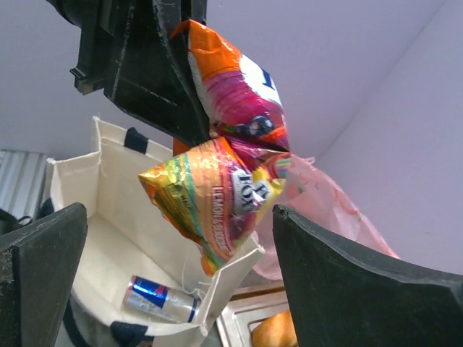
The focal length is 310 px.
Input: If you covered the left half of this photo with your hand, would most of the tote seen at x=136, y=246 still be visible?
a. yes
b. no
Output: b.
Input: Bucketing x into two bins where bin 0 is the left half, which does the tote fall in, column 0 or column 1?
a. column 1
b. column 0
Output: b.
